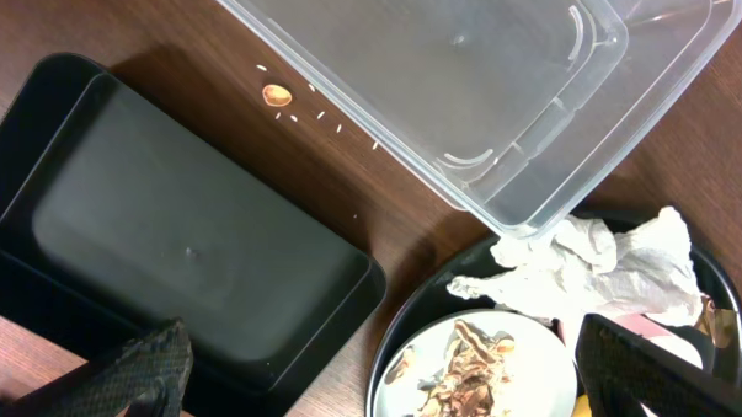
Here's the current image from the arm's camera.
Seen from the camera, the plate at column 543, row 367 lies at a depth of 36.3 cm.
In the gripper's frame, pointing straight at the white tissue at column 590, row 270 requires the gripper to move down.
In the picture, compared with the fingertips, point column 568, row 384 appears lower.
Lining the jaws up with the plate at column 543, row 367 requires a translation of 14.2 cm right and 22.8 cm down.
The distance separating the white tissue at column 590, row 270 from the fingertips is 27.6 cm.
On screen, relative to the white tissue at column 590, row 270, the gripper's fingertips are lower.
